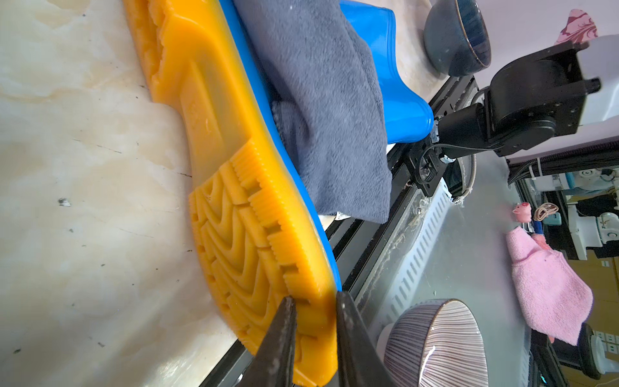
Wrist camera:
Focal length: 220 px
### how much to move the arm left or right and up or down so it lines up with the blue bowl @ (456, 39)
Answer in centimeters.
Right: 22.1 cm, up: 12.6 cm.

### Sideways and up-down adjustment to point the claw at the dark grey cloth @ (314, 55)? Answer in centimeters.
Right: 0.2 cm, up: 9.4 cm.

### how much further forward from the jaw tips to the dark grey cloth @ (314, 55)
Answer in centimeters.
7.1 cm.

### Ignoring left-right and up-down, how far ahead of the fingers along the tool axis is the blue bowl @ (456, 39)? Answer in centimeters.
32.5 cm.

